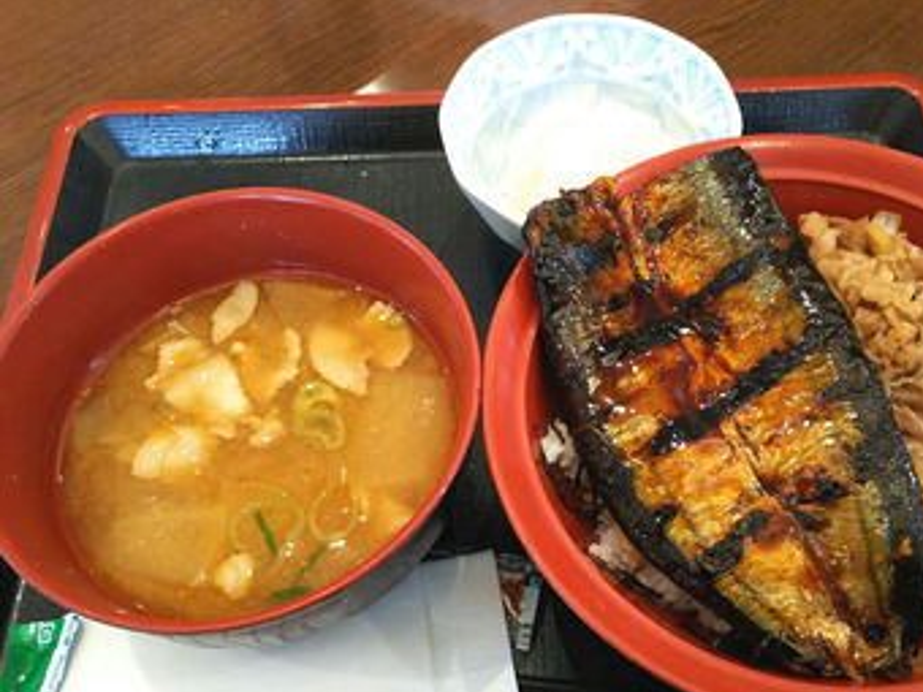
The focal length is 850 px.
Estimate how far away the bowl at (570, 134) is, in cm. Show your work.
Opposite edges: (458, 186), (710, 55)
True span ~ 10.5 cm
Apparent span = sqrt((710 - 458)**2 + (186 - 55)**2) = 284 px
Depth = focal length * true span / apparent span = 850 * 10.5 / 284 = 31.4 cm
